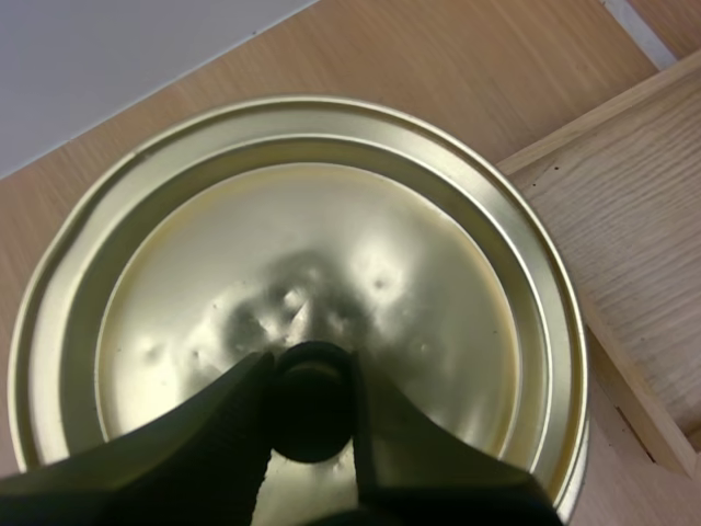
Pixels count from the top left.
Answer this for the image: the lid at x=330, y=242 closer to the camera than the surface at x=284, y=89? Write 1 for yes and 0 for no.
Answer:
1
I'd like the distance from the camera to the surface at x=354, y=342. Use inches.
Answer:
Its depth is about 5.6 inches.
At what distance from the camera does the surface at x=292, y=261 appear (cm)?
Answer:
Around 14.4 centimetres.
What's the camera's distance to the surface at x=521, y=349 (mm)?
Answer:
I'd say 143 millimetres.
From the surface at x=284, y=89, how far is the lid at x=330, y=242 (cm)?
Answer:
Around 14.7 centimetres.
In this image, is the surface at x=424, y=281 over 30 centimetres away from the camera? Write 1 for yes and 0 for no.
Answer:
0
